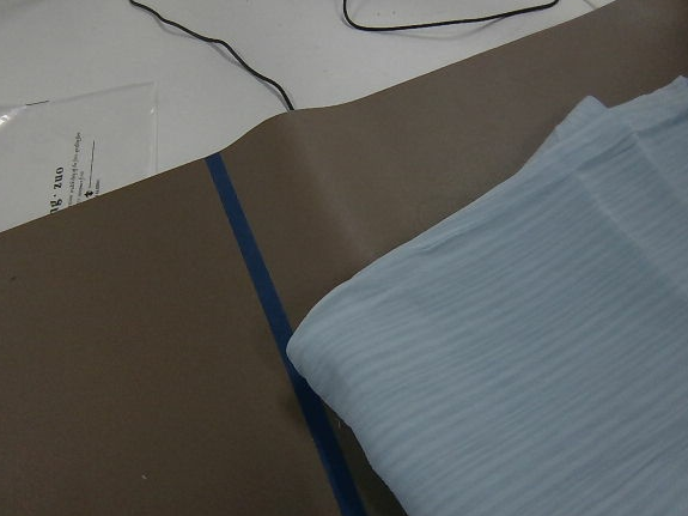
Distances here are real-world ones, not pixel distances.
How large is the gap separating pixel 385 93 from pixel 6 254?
0.261 m

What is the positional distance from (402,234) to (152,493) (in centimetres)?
18.4

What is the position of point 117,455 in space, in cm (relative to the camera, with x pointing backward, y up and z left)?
(-26.4, -9.5, 10.8)

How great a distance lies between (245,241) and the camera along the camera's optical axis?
0.322 m

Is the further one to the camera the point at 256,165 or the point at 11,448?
the point at 256,165

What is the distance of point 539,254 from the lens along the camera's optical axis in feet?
0.970

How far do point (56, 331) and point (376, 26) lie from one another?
1.436 feet

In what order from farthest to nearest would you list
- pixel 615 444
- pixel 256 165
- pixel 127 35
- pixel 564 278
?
1. pixel 127 35
2. pixel 256 165
3. pixel 564 278
4. pixel 615 444

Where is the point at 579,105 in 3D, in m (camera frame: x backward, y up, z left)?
(-0.339, 0.092, -0.142)

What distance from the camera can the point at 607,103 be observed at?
1.170ft

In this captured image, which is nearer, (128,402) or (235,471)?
(235,471)

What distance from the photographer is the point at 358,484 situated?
25.0cm

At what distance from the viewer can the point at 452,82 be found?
1.232ft

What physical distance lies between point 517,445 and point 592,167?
16.6 cm

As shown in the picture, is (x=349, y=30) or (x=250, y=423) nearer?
(x=250, y=423)

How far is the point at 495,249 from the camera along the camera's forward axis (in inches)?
11.62

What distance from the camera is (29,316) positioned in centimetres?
31.0

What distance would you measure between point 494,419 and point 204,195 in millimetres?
212

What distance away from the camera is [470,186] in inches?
13.07

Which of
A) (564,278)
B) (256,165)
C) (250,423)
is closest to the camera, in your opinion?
(250,423)

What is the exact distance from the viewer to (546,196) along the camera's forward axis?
1.009 ft

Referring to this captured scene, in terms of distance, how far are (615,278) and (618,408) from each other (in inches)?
2.79

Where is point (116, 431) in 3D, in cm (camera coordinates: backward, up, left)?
(-27.0, -8.5, 11.2)
